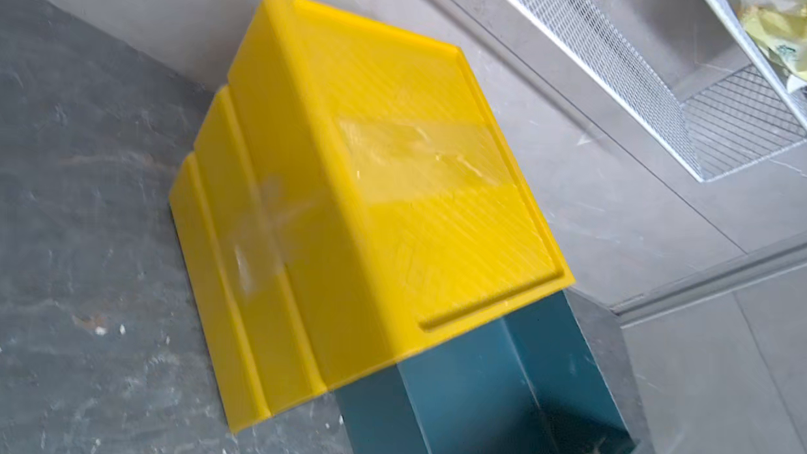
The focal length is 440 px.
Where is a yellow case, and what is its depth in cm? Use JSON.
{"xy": [361, 225], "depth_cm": 21.3}
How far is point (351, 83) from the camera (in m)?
0.256
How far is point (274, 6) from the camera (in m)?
0.242
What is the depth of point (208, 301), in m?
0.346
